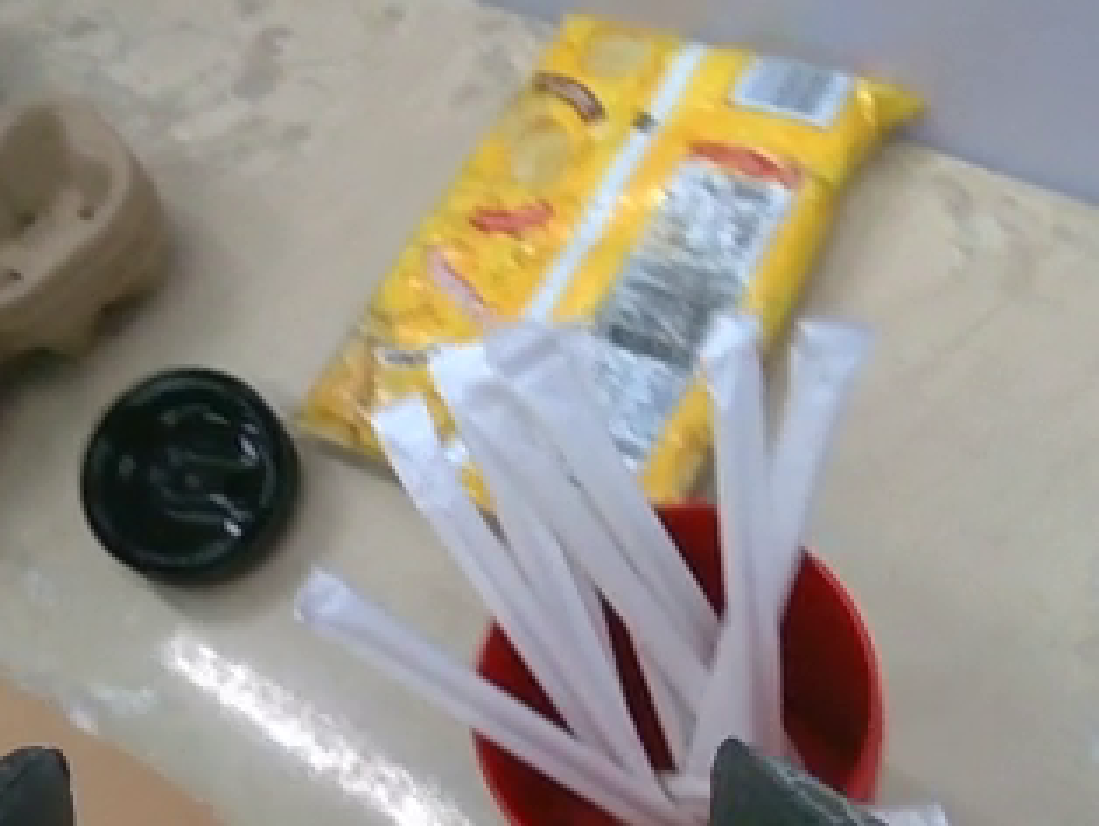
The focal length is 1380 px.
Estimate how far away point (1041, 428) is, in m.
0.51
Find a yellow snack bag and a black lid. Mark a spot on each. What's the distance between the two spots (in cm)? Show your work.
Yellow snack bag: pixel (656, 187), depth ≈ 55.7 cm
Black lid: pixel (187, 463), depth ≈ 58.0 cm
Difference across the image ≈ 22.2 cm
Depth difference = 58.0 − 55.7 = 2.3 cm
Distance = √(difference across the image² + depth difference²) = √(22.2² + 2.3²) = 22.3 cm
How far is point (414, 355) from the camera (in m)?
0.57
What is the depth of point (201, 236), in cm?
66.1
